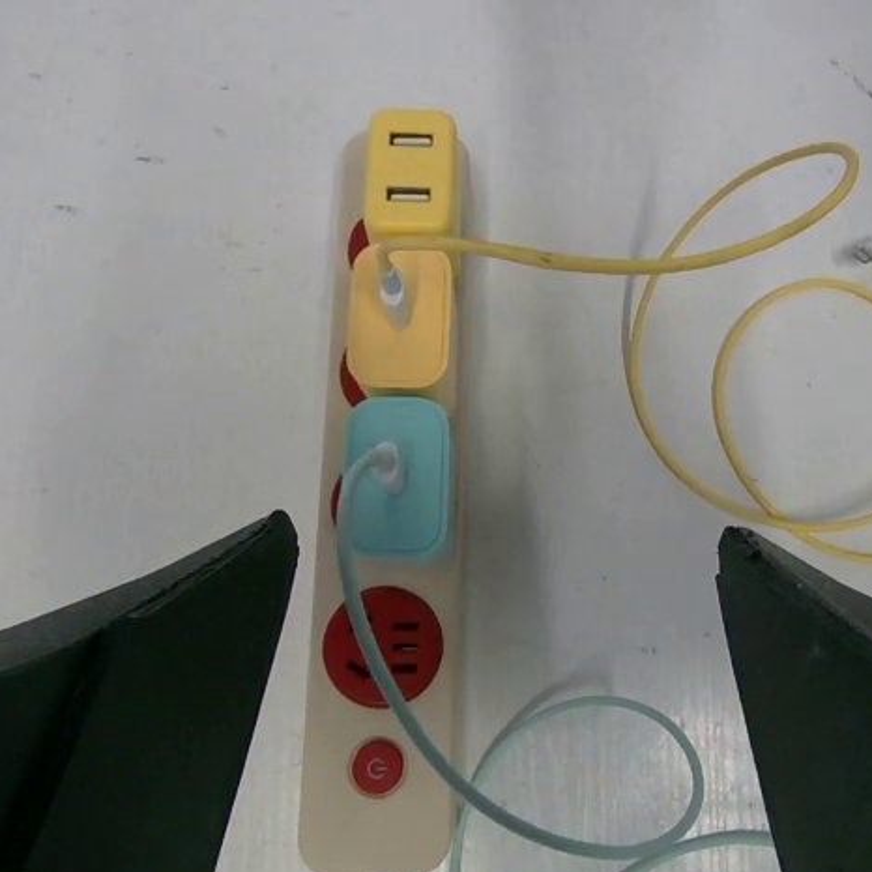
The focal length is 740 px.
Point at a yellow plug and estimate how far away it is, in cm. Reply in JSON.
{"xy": [390, 356], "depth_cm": 19.8}
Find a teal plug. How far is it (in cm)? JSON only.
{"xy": [401, 523], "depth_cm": 18.8}
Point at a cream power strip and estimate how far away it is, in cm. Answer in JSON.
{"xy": [377, 809], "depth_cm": 21.8}
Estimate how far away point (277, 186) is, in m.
0.292
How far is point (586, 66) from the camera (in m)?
0.312
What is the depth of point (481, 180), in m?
0.298
